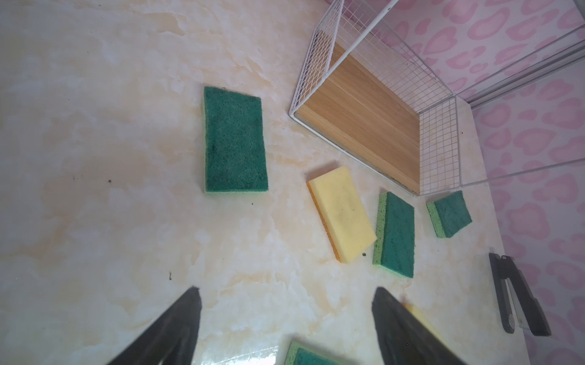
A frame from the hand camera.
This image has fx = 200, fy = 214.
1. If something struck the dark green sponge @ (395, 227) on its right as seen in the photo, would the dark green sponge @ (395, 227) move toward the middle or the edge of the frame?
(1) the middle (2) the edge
(1)
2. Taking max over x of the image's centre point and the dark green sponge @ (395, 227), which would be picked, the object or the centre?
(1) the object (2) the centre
(1)
